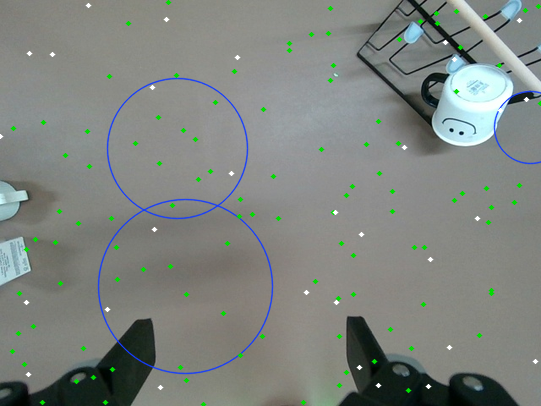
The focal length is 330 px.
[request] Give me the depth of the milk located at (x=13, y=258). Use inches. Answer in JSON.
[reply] {"result_in": 24.4}
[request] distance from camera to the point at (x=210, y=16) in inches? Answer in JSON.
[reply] {"result_in": 22.6}
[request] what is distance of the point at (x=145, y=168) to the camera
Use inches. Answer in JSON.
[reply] {"result_in": 24.2}
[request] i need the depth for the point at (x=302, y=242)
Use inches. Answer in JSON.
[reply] {"result_in": 25.2}
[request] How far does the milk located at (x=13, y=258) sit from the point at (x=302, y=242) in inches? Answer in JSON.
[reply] {"result_in": 21.9}
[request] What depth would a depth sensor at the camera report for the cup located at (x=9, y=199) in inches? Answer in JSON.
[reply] {"result_in": 22.3}
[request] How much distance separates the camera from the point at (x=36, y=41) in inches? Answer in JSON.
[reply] {"result_in": 22.7}
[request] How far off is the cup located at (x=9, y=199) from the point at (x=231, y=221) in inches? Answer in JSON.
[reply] {"result_in": 15.3}
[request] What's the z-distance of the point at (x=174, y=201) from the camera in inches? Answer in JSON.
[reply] {"result_in": 24.6}
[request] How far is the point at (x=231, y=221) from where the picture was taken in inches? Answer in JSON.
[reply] {"result_in": 24.9}
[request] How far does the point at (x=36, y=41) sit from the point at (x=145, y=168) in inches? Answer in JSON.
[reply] {"result_in": 11.4}
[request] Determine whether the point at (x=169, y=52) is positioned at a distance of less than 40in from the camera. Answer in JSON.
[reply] {"result": true}
